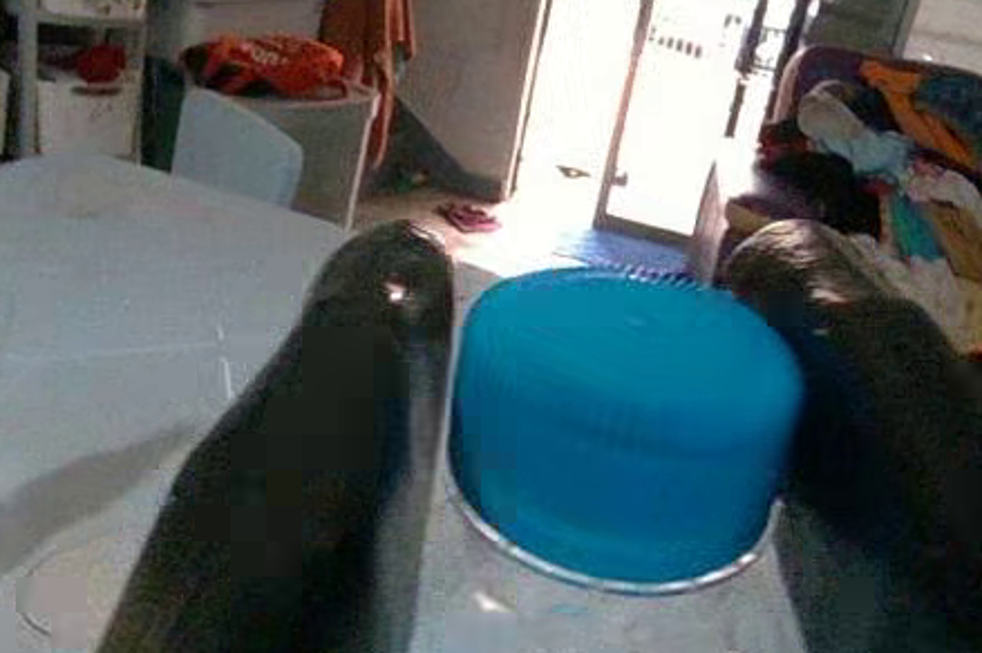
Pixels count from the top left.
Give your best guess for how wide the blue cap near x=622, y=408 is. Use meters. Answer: The real-world width of the blue cap near x=622, y=408 is close to 0.028 m.
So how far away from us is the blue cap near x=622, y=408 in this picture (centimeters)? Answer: The distance between the lens and the blue cap near x=622, y=408 is 7.0 cm.
